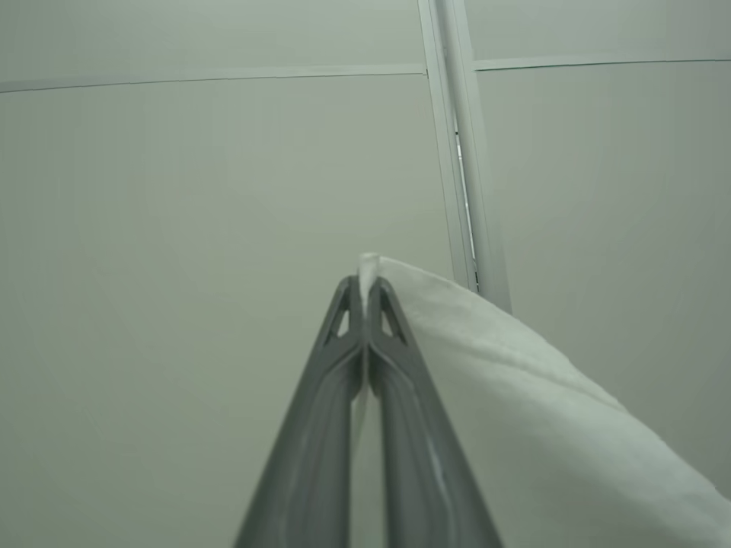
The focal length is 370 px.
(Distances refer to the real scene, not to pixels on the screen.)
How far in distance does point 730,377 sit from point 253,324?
0.65 m

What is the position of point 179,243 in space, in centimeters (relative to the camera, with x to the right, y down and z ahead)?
(-24.9, -4.2, 50.1)

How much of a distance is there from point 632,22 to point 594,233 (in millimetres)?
381

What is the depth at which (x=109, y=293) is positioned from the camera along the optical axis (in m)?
0.49

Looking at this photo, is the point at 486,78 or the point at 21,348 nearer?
the point at 21,348

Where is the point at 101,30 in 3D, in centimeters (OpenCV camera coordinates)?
(-40.0, -36.9, 54.0)

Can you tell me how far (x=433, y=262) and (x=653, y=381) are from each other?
0.33m

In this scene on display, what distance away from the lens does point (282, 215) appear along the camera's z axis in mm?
512

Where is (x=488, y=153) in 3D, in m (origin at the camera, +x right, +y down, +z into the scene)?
(0.182, -0.178, 0.538)

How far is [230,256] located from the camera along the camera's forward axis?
50.1 cm

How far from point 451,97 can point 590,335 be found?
1.298 ft

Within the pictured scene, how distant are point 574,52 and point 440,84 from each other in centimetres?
23.0

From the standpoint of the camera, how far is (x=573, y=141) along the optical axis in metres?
0.54

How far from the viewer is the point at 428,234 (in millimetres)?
511

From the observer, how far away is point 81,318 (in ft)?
1.58

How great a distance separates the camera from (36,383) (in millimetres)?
471

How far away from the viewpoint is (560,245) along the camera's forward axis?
514 mm

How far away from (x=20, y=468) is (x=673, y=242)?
92.5 centimetres

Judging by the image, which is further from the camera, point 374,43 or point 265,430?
point 374,43

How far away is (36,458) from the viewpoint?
461mm
